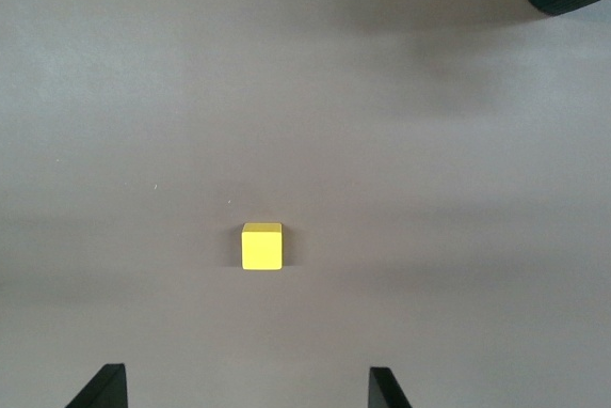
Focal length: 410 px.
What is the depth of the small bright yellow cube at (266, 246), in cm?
50.2
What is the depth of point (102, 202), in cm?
55.0
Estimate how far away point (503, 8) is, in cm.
48.7
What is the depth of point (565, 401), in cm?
61.9
